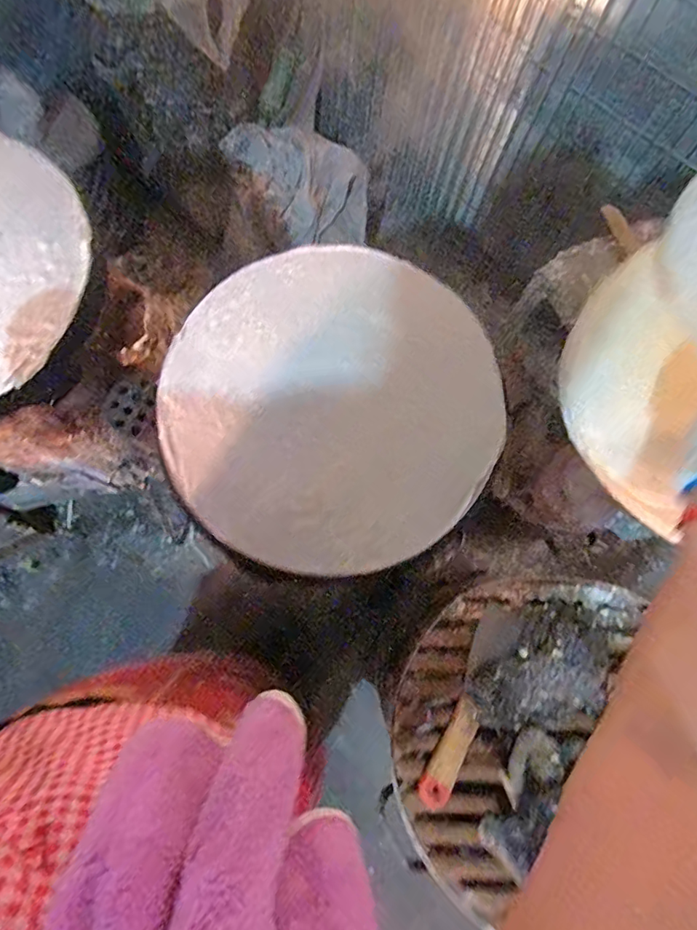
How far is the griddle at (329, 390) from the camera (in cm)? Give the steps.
Edge pixels: (155, 409), (506, 409)
Actual size ≈ 37.7 cm
Apparent size = 506 - 155 = 351 px
Focal length ≈ 490 px
Depth = focal length · actual size / apparent size = 490 · 37.7 / 351 = 52.6 cm
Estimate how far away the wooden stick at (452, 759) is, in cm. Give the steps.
Edge pixels: (470, 701), (426, 809)
Actual size ≈ 12.8 cm
Apparent size = √((470 - 426)² + (809 - 701)²) = 117 px
Depth = focal length · actual size / apparent size = 490 · 12.8 / 117 = 53.6 cm
